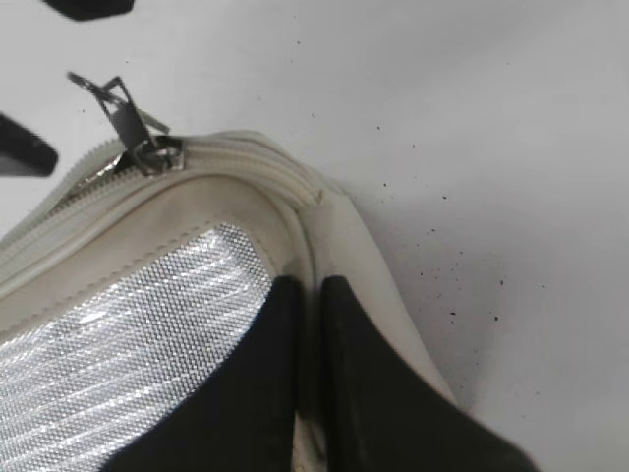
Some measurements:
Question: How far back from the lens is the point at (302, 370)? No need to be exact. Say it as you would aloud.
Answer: one hundred eleven millimetres

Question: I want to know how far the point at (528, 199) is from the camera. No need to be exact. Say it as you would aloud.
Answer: two hundred sixty millimetres

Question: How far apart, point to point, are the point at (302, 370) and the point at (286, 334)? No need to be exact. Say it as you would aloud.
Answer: twenty-five millimetres

